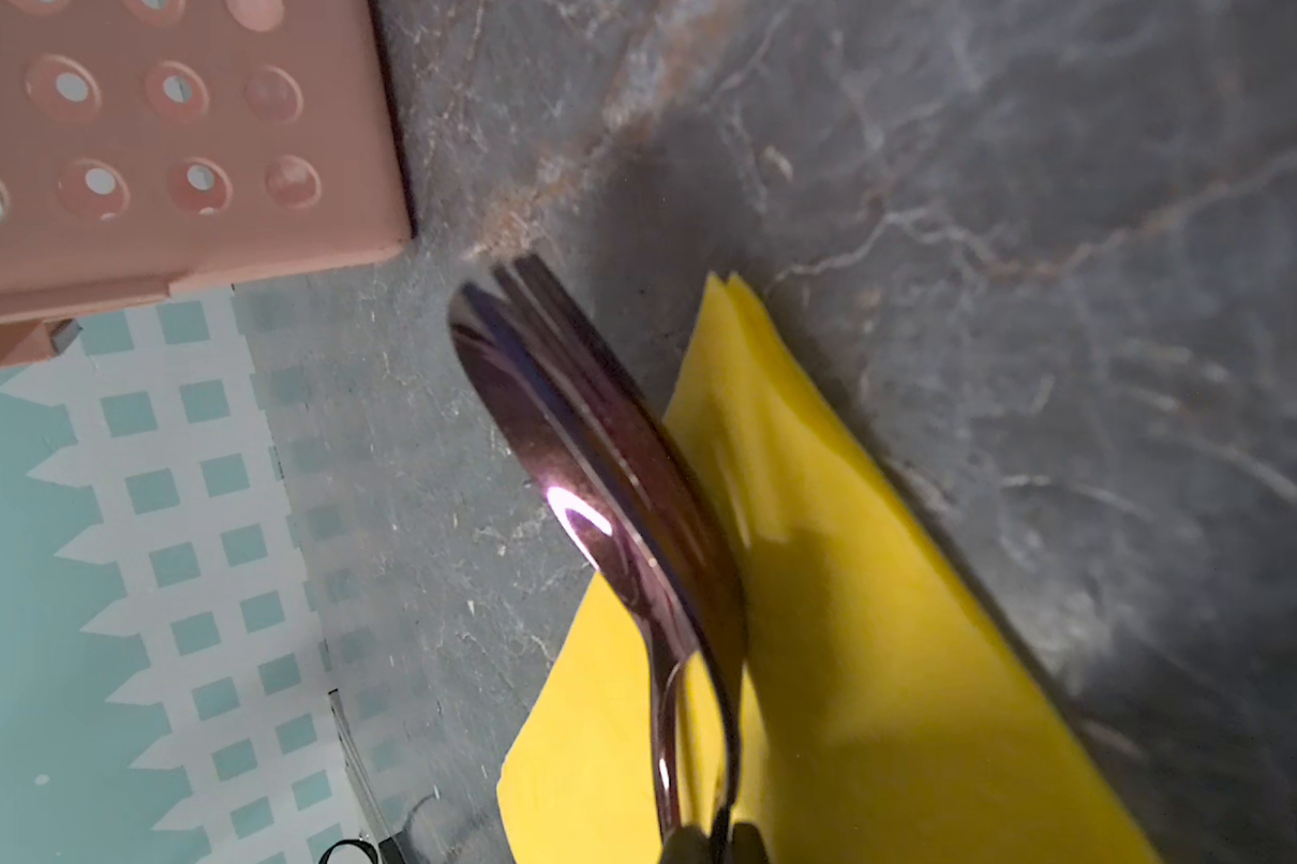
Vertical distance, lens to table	5.3 centimetres
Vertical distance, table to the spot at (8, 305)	7.0 centimetres
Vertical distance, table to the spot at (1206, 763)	0.0 centimetres
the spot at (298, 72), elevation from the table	1.8 centimetres
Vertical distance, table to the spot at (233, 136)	3.1 centimetres
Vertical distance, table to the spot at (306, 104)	1.8 centimetres
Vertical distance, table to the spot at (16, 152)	6.2 centimetres
